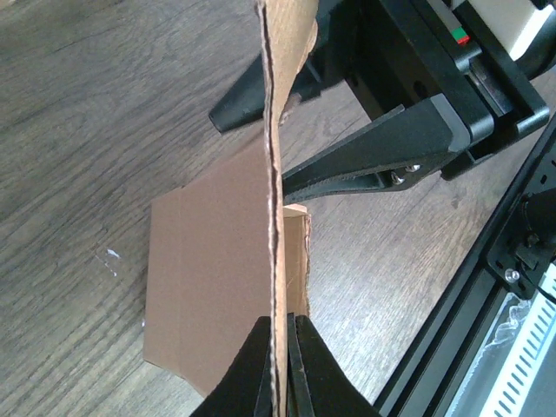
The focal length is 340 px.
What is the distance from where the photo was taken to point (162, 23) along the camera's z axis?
357 mm

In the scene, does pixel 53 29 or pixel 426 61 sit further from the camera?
pixel 53 29

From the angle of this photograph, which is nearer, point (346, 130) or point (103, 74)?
point (103, 74)

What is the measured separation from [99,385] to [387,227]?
299 mm

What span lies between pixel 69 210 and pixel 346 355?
277 mm

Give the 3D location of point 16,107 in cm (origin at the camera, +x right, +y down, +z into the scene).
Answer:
(-23.3, -9.2, 29.6)

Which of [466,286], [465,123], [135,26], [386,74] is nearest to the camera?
[465,123]

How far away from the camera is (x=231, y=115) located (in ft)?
0.482

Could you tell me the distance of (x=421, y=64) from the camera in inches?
4.62

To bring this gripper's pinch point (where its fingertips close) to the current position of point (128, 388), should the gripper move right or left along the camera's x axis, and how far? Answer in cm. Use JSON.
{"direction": "left", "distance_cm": 12.0}

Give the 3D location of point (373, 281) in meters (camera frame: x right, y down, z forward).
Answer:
(0.093, 0.071, 0.343)

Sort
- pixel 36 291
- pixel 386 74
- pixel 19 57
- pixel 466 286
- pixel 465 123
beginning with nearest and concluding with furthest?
pixel 465 123, pixel 386 74, pixel 36 291, pixel 19 57, pixel 466 286

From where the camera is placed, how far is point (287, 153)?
35.5cm

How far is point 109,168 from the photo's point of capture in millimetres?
304

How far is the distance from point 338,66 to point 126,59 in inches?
10.32

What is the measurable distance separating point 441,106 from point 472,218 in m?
0.336

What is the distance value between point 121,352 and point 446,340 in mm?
307

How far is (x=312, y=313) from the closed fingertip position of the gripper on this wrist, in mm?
232

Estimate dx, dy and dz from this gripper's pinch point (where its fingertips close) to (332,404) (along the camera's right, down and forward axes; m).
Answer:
(0.007, -0.005, -0.043)

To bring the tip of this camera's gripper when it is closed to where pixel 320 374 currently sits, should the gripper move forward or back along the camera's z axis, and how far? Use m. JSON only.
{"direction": "back", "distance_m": 0.034}

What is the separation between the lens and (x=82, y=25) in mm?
332

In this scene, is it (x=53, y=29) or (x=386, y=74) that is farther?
(x=53, y=29)

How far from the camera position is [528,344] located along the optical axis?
0.369 m

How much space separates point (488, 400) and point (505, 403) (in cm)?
2.0

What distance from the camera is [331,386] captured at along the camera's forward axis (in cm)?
5.7

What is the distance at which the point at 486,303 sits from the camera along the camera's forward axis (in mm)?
370

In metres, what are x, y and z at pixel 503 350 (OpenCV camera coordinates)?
(0.236, 0.148, 0.358)
